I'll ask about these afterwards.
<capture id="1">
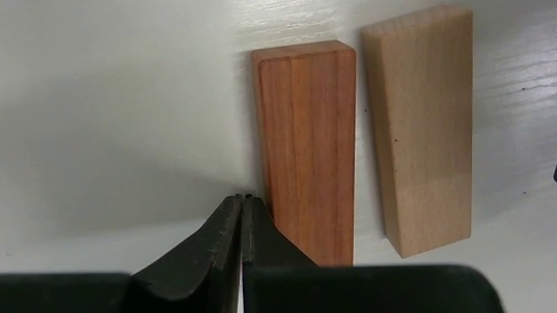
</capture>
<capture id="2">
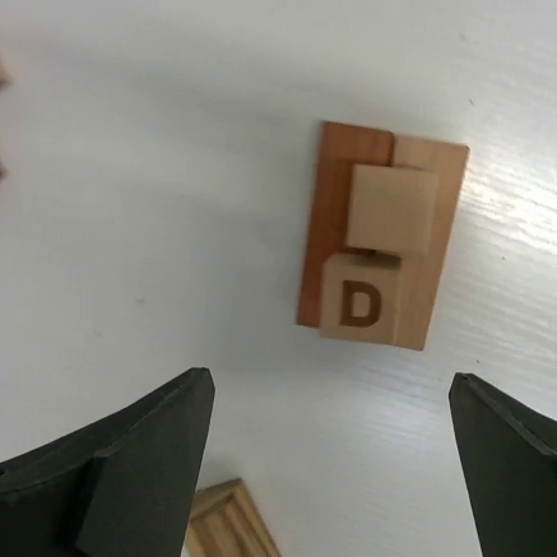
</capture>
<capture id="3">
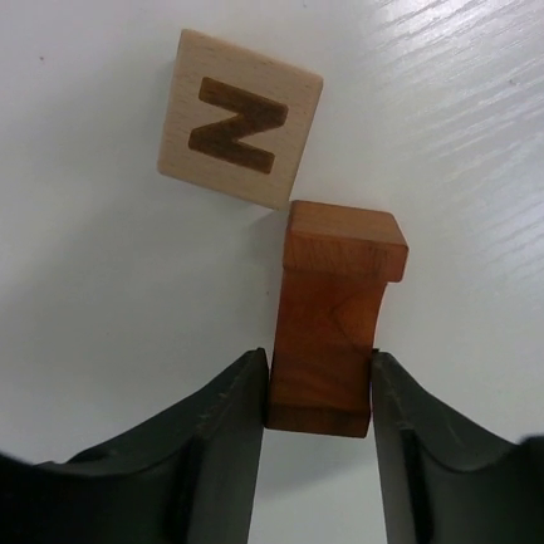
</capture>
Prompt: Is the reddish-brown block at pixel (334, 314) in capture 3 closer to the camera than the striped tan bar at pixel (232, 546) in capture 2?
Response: yes

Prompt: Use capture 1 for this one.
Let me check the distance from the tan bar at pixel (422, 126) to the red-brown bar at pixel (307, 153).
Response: 4.0 cm

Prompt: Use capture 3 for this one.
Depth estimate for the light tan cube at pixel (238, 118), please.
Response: 10.4 cm

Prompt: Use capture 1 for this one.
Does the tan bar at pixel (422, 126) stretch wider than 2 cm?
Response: yes

